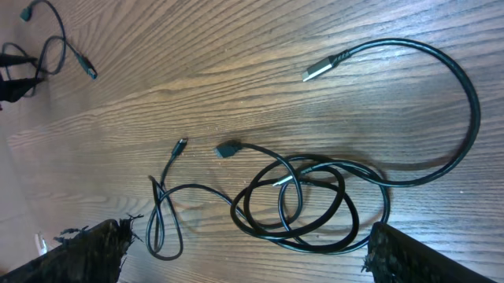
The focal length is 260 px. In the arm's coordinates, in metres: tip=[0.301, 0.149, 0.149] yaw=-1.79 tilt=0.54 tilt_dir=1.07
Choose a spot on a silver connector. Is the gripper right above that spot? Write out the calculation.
Silver connector: pixel (324, 65)
Where the gripper would land: (340, 136)
Gap right in the picture: about -0.019 m
Gap up in the picture: about 0.060 m
Picture right, in the arm's axes = (cos(yaw), sin(yaw)) = (cos(-1.79), sin(-1.79)) = (-0.217, -0.976)
Picture up, in the arm's axes = (-sin(yaw), cos(yaw)) = (0.976, -0.217)
Move = gap right * picture right + gap up * picture up = -0.019 * (-0.217, -0.976) + 0.060 * (0.976, -0.217) = (0.063, 0.006) m
New position = tip + move = (0.301, 0.149) + (0.063, 0.006) = (0.364, 0.155) m
Length of the move = sqrt(0.063^2 + 0.006^2) = 0.063 m
Lined up (within 0.02 m)? 0.063 >= 0.02, so no
